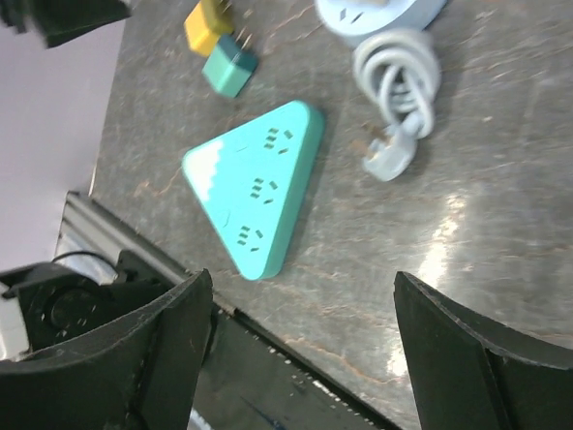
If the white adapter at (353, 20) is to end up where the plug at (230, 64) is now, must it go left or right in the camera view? left
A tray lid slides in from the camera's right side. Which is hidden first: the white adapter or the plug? the white adapter
